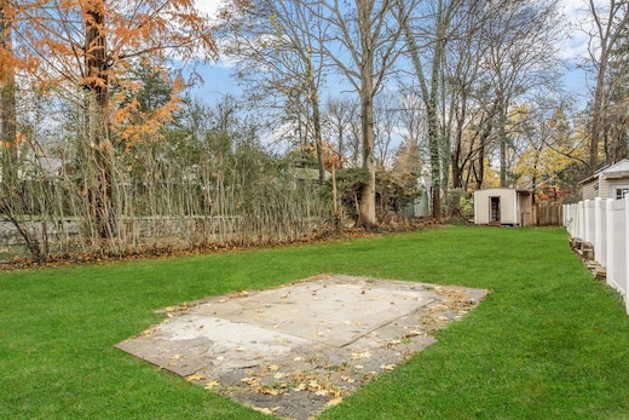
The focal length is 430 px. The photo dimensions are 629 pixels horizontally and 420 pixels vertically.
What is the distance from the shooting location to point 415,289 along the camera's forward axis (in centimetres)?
532

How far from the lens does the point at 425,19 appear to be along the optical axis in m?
14.4

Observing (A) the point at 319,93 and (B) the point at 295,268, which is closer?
(B) the point at 295,268

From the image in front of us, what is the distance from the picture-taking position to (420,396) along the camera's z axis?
240 cm

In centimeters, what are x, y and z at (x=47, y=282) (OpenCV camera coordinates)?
(-370, 100, 610)

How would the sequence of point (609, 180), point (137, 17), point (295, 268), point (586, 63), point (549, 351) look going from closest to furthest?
point (549, 351) → point (295, 268) → point (137, 17) → point (609, 180) → point (586, 63)

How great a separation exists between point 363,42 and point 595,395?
13.2m

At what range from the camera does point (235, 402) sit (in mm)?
2428

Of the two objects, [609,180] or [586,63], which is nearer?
[609,180]

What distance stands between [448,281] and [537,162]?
86.7 feet

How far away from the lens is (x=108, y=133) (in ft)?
26.7

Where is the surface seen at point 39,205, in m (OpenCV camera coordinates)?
(-4.76, -0.09, 7.58)

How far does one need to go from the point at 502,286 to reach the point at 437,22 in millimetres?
13368

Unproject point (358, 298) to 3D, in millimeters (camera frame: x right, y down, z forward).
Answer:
(505, 1004, 4947)

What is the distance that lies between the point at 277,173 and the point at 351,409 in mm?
9094

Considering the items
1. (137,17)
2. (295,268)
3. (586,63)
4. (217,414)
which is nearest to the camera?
(217,414)

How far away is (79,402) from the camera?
2.45m

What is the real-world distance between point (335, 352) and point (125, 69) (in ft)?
27.1

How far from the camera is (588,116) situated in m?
19.3

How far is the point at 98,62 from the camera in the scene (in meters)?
8.67

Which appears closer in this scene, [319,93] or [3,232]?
[3,232]

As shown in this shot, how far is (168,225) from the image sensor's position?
912cm

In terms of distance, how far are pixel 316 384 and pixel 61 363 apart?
1.81 meters
